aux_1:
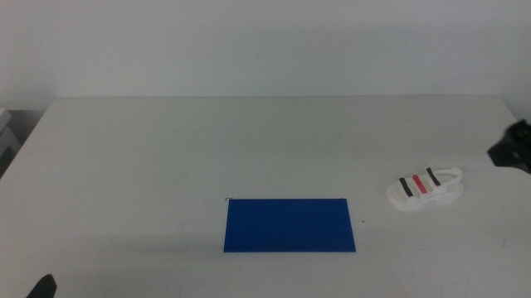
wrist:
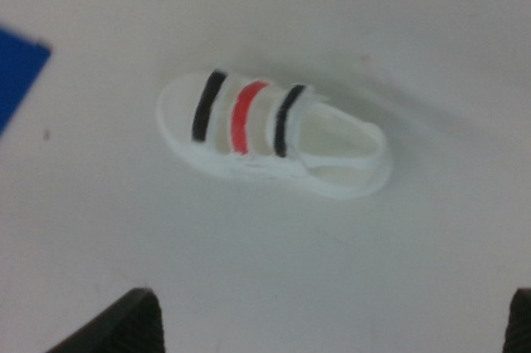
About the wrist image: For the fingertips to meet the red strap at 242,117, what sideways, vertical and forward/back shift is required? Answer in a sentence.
The gripper-frame move from the fingertips to the red strap at 242,117 is 0.038 m to the left, 0.004 m up and 0.171 m forward.
